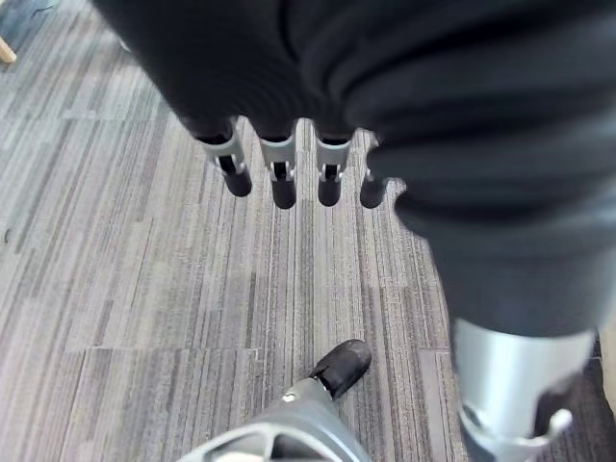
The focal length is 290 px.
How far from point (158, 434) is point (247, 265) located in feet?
0.994

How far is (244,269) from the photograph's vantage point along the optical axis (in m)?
0.570

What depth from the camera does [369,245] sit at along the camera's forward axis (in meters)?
0.588

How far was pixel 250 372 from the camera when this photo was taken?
19.69 inches

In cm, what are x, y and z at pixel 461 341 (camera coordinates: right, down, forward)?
(3.8, 2.6, 7.7)

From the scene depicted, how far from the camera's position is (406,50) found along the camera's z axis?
0.043 meters

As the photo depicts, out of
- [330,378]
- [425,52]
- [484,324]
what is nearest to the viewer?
[425,52]

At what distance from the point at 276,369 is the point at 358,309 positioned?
0.581 feet

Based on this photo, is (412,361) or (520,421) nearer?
(520,421)

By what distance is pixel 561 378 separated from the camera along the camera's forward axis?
0.070m

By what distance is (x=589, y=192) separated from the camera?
1.79 inches

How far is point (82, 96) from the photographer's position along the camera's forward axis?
28.67 inches

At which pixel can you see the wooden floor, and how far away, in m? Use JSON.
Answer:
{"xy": [145, 288], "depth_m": 0.554}

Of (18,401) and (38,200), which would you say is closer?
(18,401)

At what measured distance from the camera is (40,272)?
0.563 m

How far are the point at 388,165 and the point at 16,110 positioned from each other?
1.040 metres

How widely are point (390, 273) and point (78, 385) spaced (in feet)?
1.884

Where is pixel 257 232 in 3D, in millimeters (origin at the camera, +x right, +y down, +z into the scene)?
(-121, -17, 599)
